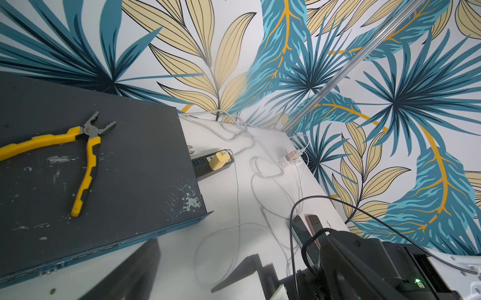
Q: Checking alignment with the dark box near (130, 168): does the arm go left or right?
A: Left.
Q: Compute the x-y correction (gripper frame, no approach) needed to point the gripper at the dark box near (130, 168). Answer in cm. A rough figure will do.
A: Left by 20 centimeters / down by 8 centimeters.
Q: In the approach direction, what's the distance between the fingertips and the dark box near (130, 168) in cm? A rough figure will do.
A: ~20 centimeters.
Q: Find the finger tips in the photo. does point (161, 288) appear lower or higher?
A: Lower.
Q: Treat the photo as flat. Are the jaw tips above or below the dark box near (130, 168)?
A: Below.
